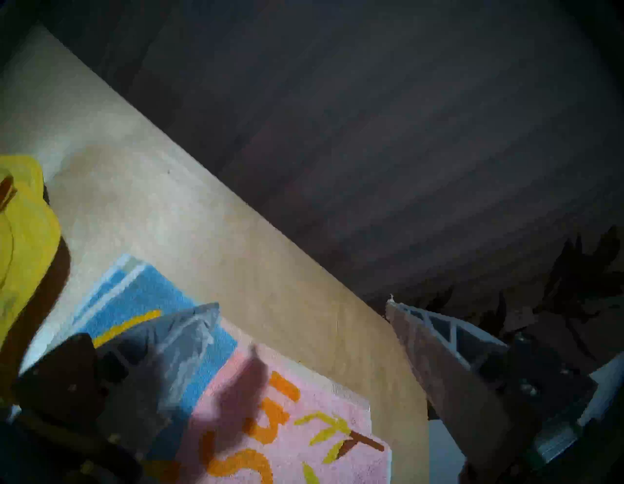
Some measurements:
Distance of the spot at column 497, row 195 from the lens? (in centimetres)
about 78.3 centimetres
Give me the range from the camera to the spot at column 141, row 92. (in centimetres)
about 73.9 centimetres
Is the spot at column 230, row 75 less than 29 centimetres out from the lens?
no
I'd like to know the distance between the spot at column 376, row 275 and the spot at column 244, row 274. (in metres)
about 0.976 metres
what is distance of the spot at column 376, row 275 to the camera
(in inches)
about 45.6 inches
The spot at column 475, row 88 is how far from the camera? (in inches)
about 23.0 inches
